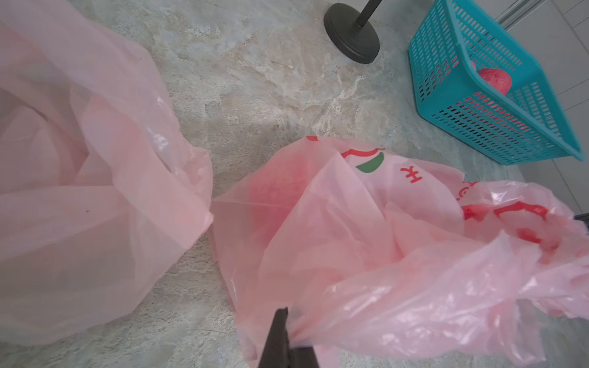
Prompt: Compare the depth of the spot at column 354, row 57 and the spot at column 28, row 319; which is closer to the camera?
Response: the spot at column 28, row 319

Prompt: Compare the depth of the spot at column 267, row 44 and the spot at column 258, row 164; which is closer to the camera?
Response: the spot at column 258, row 164

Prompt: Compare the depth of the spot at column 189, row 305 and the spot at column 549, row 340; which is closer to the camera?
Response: the spot at column 189, row 305

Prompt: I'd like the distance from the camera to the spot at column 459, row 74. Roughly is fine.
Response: 340 millimeters

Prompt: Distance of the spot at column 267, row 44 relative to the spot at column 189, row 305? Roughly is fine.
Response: 297 millimeters

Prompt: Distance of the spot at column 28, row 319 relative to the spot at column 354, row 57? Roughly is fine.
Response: 447 millimeters

